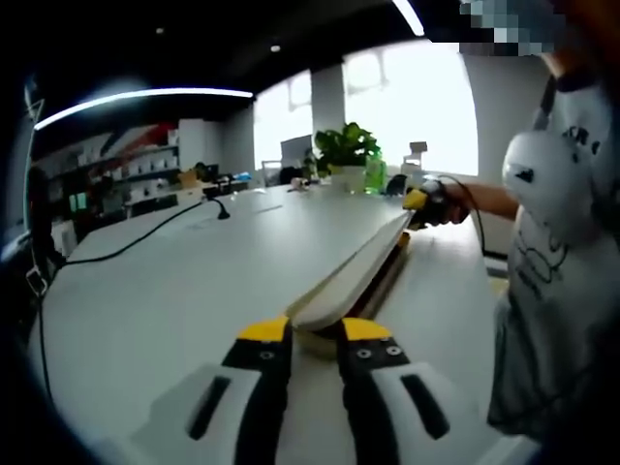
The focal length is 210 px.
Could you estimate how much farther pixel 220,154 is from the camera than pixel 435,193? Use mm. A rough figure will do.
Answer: around 4534 mm
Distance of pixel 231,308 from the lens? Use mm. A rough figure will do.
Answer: around 173 mm
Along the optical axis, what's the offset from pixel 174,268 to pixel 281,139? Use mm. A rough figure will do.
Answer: around 3314 mm
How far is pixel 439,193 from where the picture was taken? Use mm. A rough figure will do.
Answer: around 287 mm
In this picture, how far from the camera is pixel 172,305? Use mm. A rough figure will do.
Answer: around 165 mm
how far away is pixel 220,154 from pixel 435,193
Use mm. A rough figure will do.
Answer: around 5695 mm
